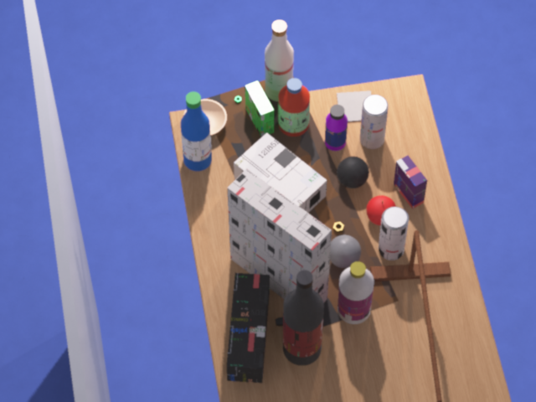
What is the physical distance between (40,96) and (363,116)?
72.8 cm

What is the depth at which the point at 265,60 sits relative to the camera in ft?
11.40

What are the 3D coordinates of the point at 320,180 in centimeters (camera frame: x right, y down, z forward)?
(10.7, -4.2, 340.0)

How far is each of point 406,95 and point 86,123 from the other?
1321mm

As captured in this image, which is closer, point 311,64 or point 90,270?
point 90,270

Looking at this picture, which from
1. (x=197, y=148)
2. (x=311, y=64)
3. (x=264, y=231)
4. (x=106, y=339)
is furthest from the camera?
(x=311, y=64)

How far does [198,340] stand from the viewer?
169.19 inches

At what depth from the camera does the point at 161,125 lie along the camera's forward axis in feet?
15.19

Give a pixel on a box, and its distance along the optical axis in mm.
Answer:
[409, 182], 3378 mm

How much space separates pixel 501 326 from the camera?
4316 mm

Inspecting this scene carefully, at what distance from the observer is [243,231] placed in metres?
3.23

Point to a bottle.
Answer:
[336,128]

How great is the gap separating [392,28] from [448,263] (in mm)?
1559

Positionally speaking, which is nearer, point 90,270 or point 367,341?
point 367,341

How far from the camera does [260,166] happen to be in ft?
11.21

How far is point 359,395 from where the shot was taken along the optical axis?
127.22 inches

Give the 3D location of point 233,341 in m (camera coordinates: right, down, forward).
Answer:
(-0.067, 0.270, 3.214)

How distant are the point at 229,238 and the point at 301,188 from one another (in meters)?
0.19

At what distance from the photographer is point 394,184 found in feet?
11.38
